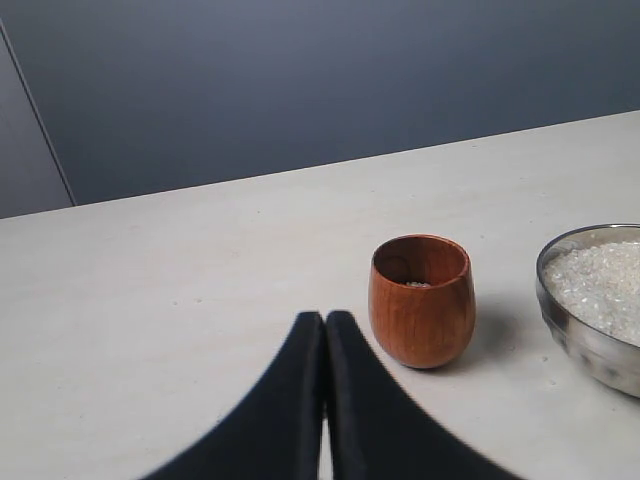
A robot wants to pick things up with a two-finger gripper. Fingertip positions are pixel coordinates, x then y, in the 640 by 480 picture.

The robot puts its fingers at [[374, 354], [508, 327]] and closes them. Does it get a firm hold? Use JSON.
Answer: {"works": false, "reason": "slips"}

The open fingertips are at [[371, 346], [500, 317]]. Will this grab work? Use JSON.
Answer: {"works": false, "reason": "slips"}

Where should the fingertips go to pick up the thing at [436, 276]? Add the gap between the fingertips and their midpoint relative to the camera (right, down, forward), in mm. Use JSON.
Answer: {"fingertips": [[358, 293], [487, 294]], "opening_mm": 90, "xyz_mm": [73, 55, 353]}

